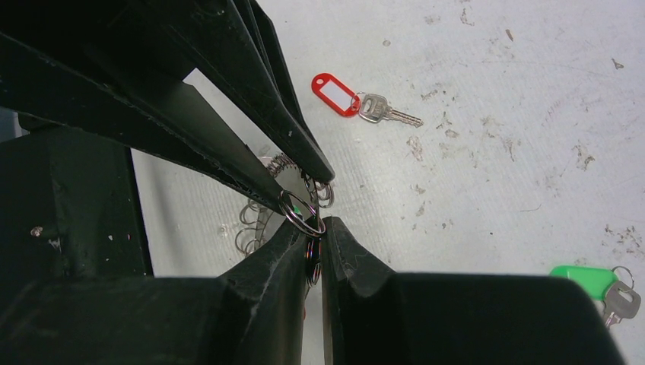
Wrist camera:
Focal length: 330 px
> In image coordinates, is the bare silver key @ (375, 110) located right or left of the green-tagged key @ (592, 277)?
left
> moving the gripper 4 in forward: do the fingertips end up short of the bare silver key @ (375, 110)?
Yes
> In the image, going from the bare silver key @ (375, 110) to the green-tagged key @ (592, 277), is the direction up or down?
down
